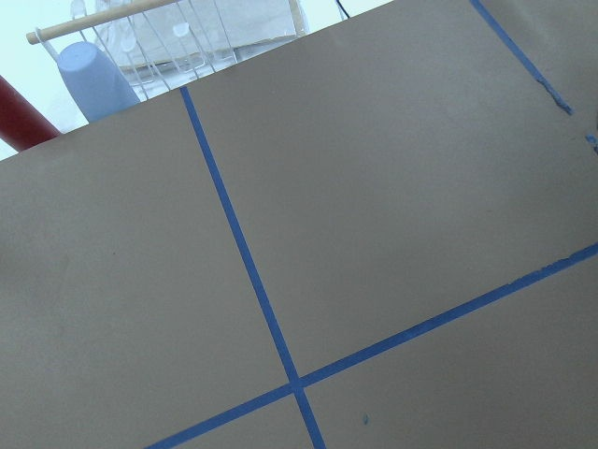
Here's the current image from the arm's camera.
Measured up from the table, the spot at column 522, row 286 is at 0 centimetres.
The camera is 45 centimetres above the table.
